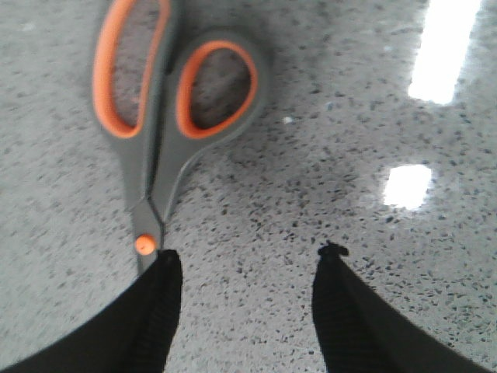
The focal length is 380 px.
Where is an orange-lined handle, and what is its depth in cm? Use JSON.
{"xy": [189, 128], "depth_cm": 16.8}
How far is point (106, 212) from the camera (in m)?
0.201
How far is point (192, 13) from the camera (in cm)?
16.1
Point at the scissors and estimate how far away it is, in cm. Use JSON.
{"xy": [158, 148], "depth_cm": 17.5}
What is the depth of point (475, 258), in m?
0.165
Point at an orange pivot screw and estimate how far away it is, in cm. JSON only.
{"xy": [145, 245], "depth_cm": 19.3}
